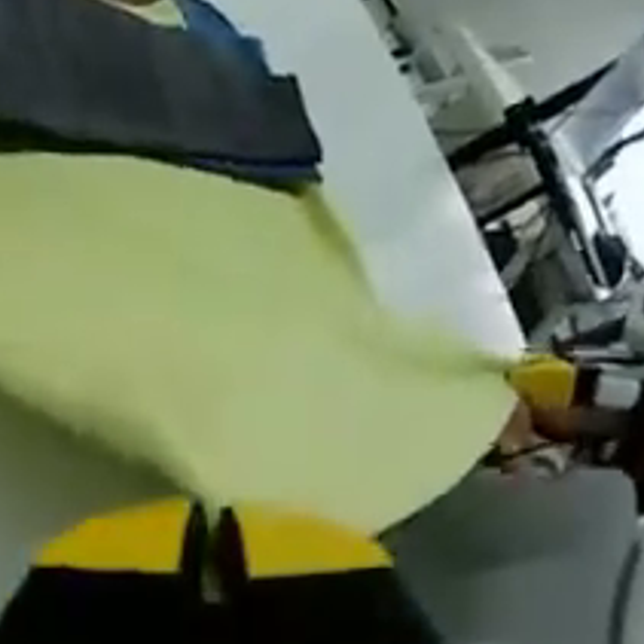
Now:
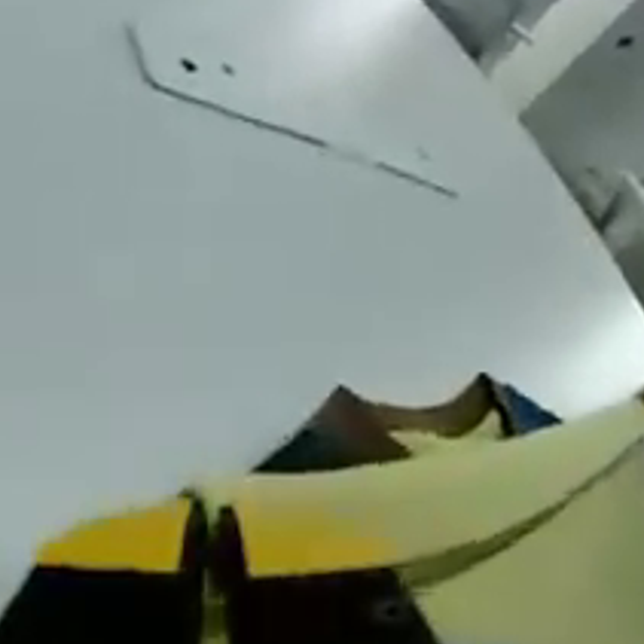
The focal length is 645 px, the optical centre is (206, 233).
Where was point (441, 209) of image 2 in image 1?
out of view
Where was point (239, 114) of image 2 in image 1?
out of view
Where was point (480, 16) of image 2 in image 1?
out of view
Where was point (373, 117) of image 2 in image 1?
out of view
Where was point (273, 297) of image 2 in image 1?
out of view
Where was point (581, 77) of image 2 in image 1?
out of view
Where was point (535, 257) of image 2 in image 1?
out of view
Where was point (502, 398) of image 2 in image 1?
out of view
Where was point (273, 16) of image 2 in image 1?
out of view
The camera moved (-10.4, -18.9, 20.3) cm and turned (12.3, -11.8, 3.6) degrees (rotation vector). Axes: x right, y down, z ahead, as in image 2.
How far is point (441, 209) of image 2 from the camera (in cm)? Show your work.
In image 1: out of view, so can't triangulate
Depth: about 44.0 cm
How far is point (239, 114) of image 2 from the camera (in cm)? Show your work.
In image 1: out of view, so can't triangulate
Depth: about 34.4 cm
